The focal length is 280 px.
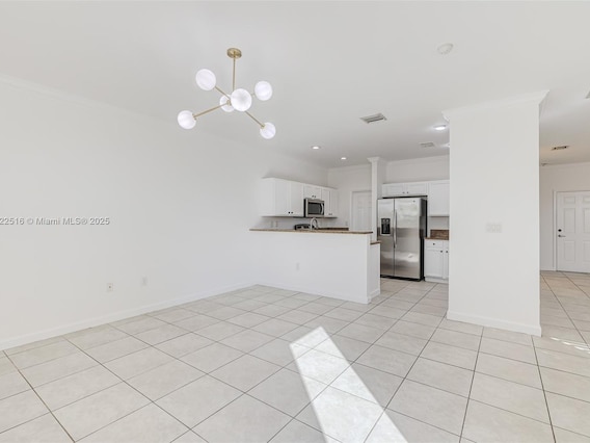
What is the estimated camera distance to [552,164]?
6.41 metres

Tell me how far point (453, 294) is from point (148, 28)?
4.04 metres

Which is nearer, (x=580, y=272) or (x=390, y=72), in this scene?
(x=390, y=72)

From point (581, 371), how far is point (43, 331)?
5043mm

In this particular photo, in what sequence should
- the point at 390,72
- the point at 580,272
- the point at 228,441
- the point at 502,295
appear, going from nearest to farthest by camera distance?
the point at 228,441
the point at 390,72
the point at 502,295
the point at 580,272

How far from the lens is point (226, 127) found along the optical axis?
4253 millimetres

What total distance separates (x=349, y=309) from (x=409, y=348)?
49.9 inches

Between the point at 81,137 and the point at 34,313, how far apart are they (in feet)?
6.35

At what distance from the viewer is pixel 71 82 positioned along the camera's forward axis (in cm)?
293

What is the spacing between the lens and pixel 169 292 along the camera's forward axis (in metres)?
4.08

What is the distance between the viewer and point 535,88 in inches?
109

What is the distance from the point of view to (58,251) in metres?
3.15

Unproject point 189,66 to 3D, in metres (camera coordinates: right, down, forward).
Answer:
(-0.94, -1.40, 2.56)

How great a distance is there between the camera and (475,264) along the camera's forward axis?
324 centimetres

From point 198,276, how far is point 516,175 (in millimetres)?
4452

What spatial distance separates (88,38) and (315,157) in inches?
176

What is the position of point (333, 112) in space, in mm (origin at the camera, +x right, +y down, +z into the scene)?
(518, -1414, 3608)

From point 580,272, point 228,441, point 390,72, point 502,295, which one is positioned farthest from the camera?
point 580,272

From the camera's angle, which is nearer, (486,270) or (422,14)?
(422,14)

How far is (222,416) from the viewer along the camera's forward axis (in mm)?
1793

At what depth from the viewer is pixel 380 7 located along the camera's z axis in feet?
5.88

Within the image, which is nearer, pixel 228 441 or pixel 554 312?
pixel 228 441

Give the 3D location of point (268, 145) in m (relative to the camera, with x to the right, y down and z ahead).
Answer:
(-0.48, -1.43, 5.24)
